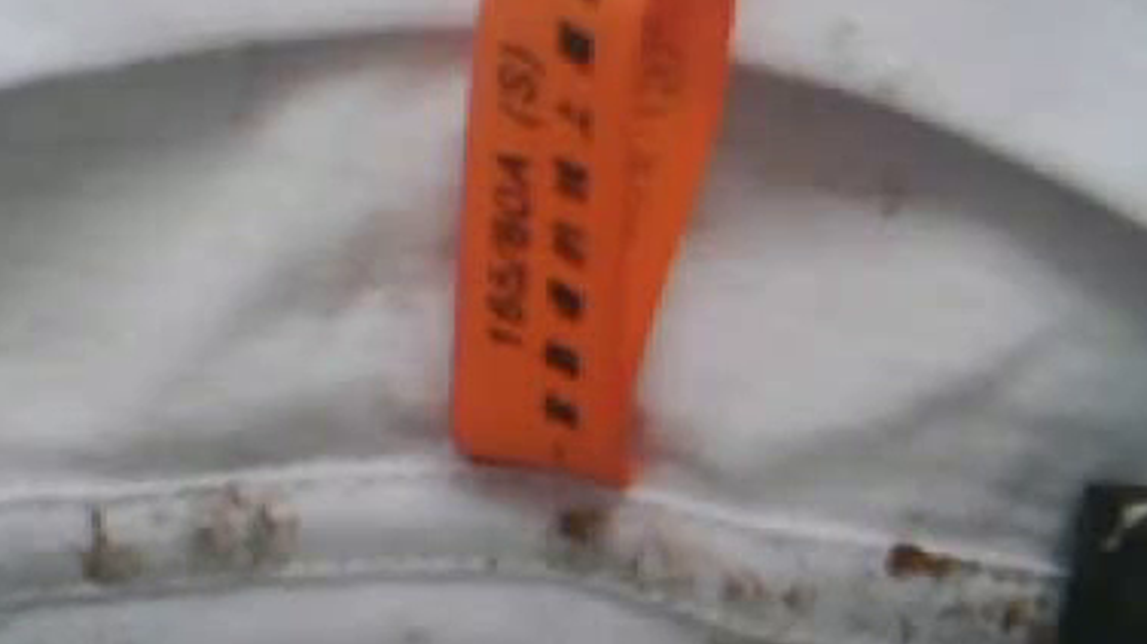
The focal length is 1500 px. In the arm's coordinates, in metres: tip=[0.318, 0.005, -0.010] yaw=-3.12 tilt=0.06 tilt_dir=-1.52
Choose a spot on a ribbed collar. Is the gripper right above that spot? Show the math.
Ribbed collar: at (410, 596)
Where the gripper would land: (487, 559)
Error right in the image ≈ -0.007 m
Error up in the image ≈ -0.003 m
Image right, in the arm's axes = (cos(yaw), sin(yaw)) = (cos(-3.12), sin(-3.12)) = (-1.000, -0.022)
Image up, in the arm's axes = (-sin(yaw), cos(yaw)) = (0.022, -1.000)
Move = error right × image right + error up × image up = -0.007 × (-1.000, -0.022) + (-0.003) × (0.022, -1.000) = (0.007, 0.003) m
Target = tip + move = (0.318, 0.005) + (0.007, 0.003) = (0.325, 0.008) m
Distance to move = √(0.007² + 0.003²) = 0.008 m
Lined up (within 0.02 m)? 0.008 < 0.02, so yes
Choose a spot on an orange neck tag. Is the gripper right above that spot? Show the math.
Orange neck tag: at (593, 172)
Where the gripper would land: (487, 559)
Error right in the image ≈ 0.007 m
Error up in the image ≈ 0.037 m
Image right, in the arm's axes = (cos(yaw), sin(yaw)) = (cos(-3.12), sin(-3.12)) = (-1.000, -0.022)
Image up, in the arm's axes = (-sin(yaw), cos(yaw)) = (0.022, -1.000)
Move = error right × image right + error up × image up = 0.007 × (-1.000, -0.022) + 0.037 × (0.022, -1.000) = (-0.006, -0.037) m
Target = tip + move = (0.318, 0.005) + (-0.006, -0.037) = (0.312, -0.032) m
Distance to move = √((-0.006)² + (-0.037)²) = 0.037 m
Lined up (within 0.02 m)? 0.037 ≥ 0.02, so no
